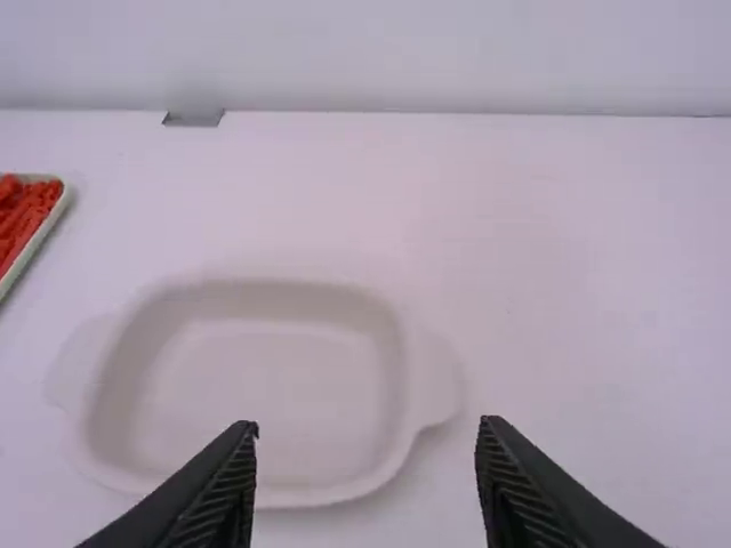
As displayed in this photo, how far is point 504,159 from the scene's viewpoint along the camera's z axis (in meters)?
0.446

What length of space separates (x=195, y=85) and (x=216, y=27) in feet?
0.240

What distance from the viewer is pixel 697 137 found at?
0.469 metres

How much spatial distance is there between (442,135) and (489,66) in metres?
0.091

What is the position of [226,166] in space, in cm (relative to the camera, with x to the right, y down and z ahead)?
(-13.9, -11.2, 44.4)

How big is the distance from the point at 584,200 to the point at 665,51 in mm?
199

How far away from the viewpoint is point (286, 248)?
0.374 meters

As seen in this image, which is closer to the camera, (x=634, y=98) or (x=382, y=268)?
(x=382, y=268)

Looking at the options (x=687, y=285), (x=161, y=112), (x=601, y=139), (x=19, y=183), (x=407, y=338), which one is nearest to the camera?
(x=407, y=338)

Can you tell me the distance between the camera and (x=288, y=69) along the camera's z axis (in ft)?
1.604

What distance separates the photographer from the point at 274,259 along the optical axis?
0.366 metres

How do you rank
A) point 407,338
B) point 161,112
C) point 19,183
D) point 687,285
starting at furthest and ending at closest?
point 161,112 > point 19,183 > point 687,285 > point 407,338

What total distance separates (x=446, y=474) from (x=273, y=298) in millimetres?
159

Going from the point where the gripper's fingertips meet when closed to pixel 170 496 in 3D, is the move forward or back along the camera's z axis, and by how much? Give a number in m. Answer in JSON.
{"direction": "back", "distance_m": 0.028}

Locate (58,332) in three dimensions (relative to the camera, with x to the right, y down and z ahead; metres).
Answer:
(-0.226, 0.039, 0.325)

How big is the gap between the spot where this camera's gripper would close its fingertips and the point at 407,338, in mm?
179

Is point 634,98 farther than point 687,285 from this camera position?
Yes

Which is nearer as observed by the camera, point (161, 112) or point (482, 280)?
point (482, 280)

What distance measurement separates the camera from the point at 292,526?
0.242 m

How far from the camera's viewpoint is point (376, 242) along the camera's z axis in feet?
1.238

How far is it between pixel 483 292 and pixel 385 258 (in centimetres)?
8.2

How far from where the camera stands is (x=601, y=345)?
0.314m

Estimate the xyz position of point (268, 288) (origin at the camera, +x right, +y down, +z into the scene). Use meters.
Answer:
(-0.068, 0.006, 0.310)

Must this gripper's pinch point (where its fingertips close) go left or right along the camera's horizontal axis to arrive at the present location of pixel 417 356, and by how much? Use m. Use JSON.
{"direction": "right", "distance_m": 0.030}

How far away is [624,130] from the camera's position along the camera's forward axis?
18.80 inches

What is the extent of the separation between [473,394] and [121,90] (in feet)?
1.680

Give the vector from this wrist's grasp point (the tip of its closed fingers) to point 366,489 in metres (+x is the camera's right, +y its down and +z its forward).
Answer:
(-0.001, 0.069, 0.126)
